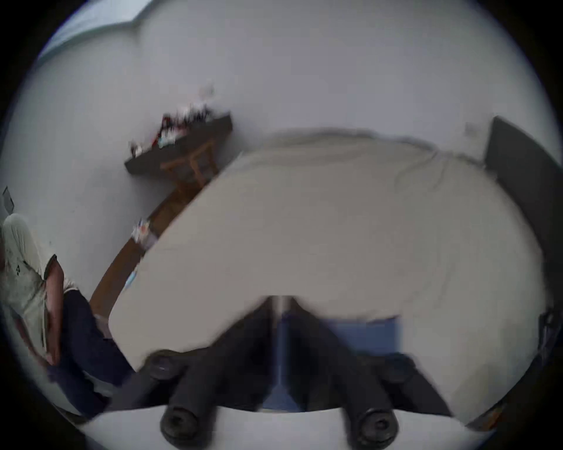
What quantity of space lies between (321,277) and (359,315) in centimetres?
11.7

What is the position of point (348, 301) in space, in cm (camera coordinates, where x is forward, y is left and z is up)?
(29.9, -13.5, -15.5)

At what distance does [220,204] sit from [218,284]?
334 millimetres

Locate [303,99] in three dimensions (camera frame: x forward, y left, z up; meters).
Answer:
(0.957, -0.151, 0.898)

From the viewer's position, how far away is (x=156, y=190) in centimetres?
143.7

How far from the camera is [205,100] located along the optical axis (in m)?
1.077

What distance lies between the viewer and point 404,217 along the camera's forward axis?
430 mm

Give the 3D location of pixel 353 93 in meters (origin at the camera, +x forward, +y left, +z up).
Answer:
(0.822, -0.481, 0.895)

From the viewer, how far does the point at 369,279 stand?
32.5 centimetres

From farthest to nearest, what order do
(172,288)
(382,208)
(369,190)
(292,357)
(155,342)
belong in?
(369,190), (382,208), (172,288), (155,342), (292,357)

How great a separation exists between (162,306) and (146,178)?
1.605 metres

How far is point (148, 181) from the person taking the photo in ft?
4.351

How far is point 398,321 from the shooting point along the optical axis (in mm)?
243

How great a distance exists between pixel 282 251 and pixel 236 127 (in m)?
1.285

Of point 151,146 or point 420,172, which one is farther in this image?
point 151,146

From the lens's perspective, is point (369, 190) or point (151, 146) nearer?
point (369, 190)

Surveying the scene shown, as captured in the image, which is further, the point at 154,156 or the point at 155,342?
the point at 154,156

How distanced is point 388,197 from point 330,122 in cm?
84.1

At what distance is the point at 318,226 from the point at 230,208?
1.045 feet

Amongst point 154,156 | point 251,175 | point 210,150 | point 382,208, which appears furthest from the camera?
point 210,150

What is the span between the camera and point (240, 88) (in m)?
0.971

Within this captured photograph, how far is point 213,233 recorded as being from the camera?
499 millimetres

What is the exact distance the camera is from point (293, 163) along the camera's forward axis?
0.755 m
